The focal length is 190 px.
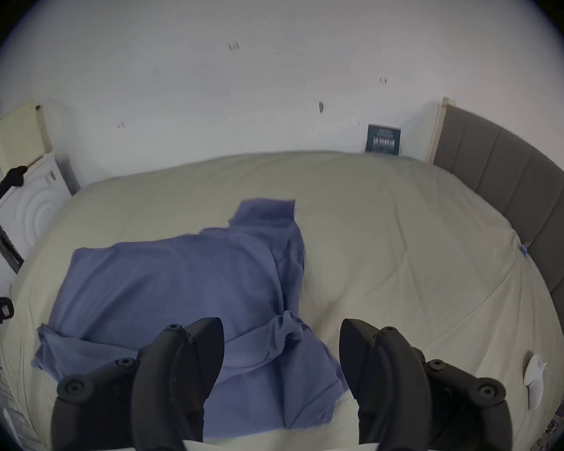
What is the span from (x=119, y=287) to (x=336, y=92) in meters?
0.934

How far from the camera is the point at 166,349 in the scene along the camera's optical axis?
0.058 meters

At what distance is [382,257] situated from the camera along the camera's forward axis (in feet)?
1.023

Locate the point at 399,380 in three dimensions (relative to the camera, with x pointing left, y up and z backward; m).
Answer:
(-0.041, -0.053, -0.043)

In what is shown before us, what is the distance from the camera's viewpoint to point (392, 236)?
1.143 feet

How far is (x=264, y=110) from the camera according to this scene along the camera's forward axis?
0.700 m

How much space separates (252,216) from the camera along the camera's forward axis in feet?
1.136

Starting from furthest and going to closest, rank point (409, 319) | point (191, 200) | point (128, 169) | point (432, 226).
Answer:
point (128, 169) > point (191, 200) > point (432, 226) > point (409, 319)

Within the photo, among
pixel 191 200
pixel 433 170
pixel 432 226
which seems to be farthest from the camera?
pixel 433 170

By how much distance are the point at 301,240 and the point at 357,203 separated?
7.60 inches

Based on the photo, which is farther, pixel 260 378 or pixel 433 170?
pixel 433 170

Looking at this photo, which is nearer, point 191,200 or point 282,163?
point 191,200

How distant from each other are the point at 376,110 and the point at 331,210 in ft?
2.040

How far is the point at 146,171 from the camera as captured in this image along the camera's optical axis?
2.723 feet

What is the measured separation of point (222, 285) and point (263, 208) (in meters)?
0.160

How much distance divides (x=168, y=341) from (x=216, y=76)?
0.867 metres

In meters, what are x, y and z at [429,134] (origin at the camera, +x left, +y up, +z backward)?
(-0.730, 0.468, -0.705)

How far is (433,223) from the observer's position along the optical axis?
0.368m

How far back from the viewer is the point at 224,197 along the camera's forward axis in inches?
19.22

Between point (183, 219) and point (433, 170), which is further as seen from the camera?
point (433, 170)

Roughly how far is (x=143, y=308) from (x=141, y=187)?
57.3 cm

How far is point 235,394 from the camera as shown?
15.9cm

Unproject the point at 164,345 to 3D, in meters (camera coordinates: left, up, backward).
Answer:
(0.050, -0.049, -0.060)
